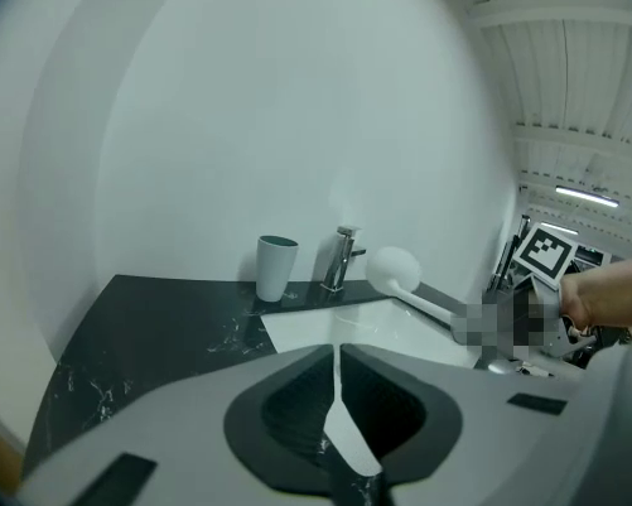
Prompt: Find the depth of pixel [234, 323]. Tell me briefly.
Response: 0.342 meters from the camera.

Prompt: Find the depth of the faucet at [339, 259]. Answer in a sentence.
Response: I'd estimate 0.541 meters.

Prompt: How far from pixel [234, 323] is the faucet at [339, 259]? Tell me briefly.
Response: Somewhere around 0.322 meters.

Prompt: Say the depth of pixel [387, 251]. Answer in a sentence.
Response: It's roughly 0.351 meters from the lens.

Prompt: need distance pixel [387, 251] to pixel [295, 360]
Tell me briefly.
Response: 0.309 meters or so.

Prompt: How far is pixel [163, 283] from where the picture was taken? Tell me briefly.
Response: Around 0.372 meters.

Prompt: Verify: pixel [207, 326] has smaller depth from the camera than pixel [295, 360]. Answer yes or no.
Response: No

